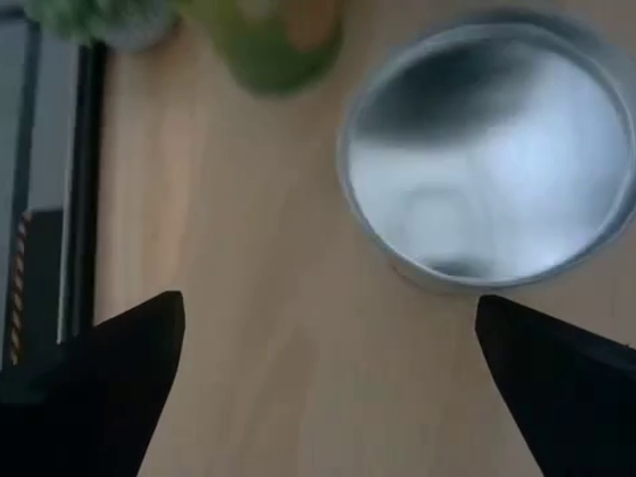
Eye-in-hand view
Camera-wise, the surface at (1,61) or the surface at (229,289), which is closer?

the surface at (229,289)

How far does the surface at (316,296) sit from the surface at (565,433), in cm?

about 12.8 centimeters

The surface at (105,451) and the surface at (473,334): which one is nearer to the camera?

the surface at (105,451)

